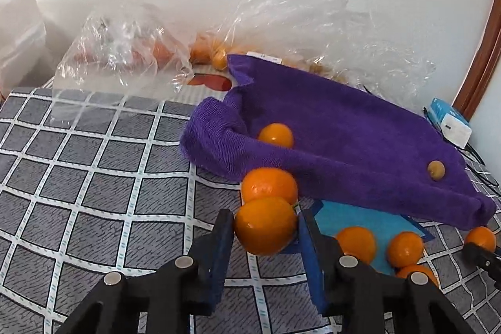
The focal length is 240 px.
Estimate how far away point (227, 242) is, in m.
0.10
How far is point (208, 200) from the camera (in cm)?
17.0
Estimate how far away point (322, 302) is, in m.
0.07
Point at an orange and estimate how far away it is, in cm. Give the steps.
Location: (265, 224)
Edge pixels: (265, 197), (265, 255)
Apparent size = 255 − 197 = 58 px
Real size ≈ 2.8 cm
Distance from the camera = focal length × real size / apparent size = 240 × 2.8 / 58 = 11.6 cm
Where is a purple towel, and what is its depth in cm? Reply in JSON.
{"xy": [361, 150], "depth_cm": 27.6}
